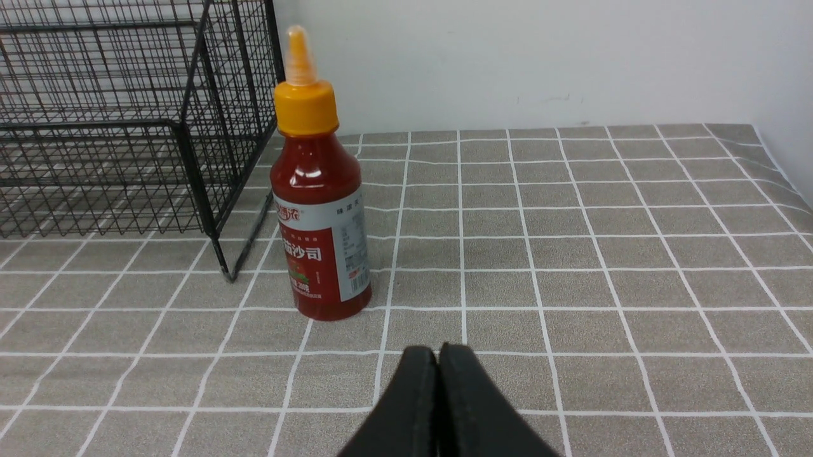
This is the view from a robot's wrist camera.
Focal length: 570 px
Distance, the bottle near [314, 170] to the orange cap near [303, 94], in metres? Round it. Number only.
0.04
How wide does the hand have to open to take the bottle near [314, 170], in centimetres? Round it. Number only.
5
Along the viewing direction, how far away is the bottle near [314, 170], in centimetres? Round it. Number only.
31
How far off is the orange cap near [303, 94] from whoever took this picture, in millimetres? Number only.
294
